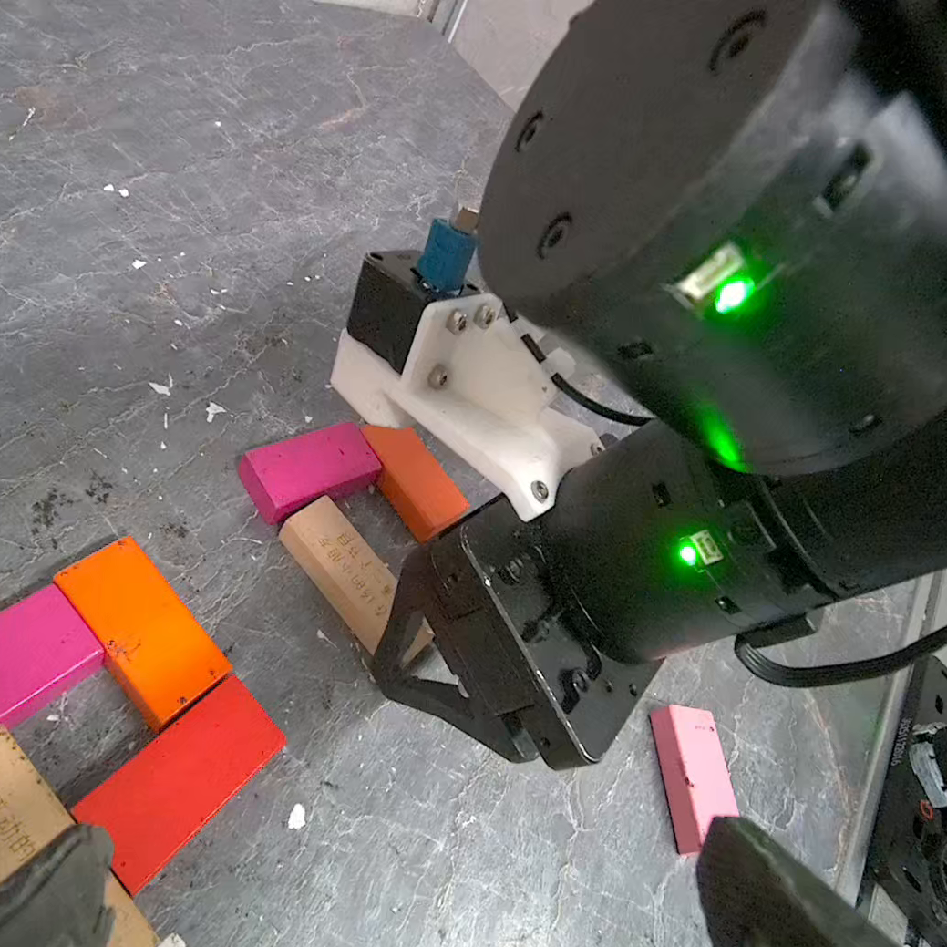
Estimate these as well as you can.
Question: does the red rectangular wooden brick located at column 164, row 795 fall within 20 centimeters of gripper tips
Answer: yes

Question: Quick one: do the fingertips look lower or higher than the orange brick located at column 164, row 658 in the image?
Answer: lower

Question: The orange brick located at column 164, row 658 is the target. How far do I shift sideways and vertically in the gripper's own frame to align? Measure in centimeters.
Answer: left 8.0 centimeters / down 4.0 centimeters

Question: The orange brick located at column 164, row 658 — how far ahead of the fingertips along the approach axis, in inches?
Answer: 3.9 inches

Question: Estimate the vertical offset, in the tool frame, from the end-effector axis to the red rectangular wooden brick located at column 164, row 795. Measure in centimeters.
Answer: down 6.1 centimeters

